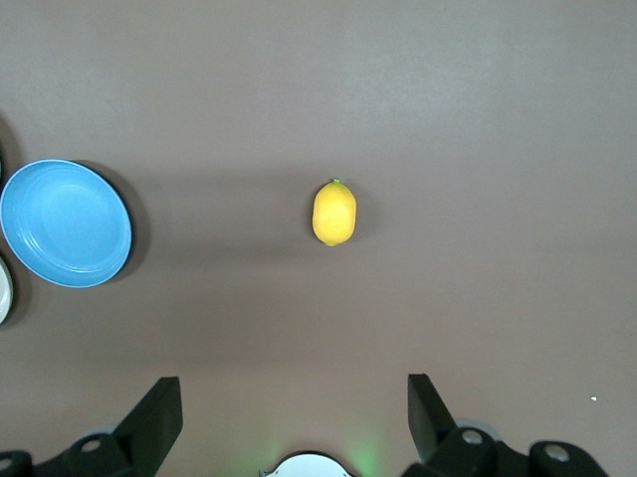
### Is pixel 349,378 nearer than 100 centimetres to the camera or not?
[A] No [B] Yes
[B]

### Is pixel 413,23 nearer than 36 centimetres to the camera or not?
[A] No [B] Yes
[A]

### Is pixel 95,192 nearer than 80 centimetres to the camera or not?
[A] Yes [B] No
[A]

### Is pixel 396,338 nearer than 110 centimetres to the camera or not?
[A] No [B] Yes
[B]

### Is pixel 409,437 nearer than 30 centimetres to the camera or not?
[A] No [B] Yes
[A]

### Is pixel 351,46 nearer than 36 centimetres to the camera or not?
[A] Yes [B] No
[B]

